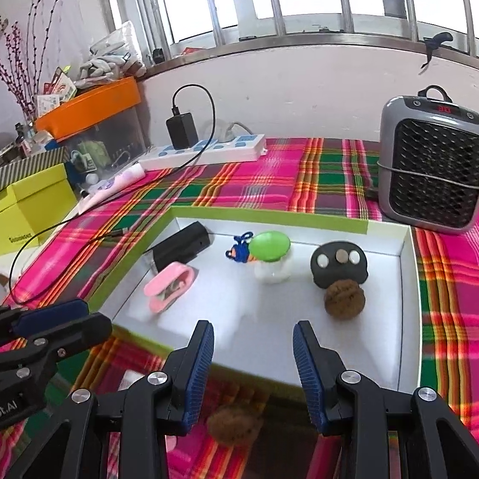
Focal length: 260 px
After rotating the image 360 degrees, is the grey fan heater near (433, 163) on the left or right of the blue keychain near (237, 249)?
right
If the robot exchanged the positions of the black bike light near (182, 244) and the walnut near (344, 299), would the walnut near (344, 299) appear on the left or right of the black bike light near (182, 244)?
left
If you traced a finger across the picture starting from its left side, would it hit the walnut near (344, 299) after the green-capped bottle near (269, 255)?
yes
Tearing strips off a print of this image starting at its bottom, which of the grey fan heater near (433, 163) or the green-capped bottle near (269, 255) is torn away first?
the green-capped bottle
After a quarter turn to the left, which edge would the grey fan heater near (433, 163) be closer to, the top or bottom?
top
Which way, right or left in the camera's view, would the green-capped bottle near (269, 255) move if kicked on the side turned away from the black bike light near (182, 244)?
left
